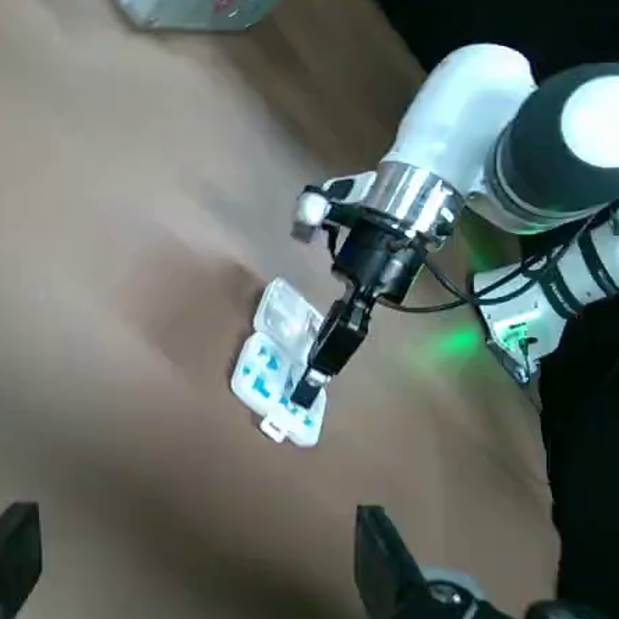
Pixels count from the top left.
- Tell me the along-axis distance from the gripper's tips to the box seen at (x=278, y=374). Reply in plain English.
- For the fingertips to be even with the box seen at (x=278, y=374), the arm must advance 37.1 cm.
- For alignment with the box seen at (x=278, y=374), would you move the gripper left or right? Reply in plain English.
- The box seen at (x=278, y=374) lies to the gripper's right.
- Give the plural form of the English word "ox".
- Oxen
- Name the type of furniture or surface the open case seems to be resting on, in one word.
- Table
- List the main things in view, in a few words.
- Robot arm, open white case with blue pieces, black gripper fingers, cables
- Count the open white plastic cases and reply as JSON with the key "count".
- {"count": 1}
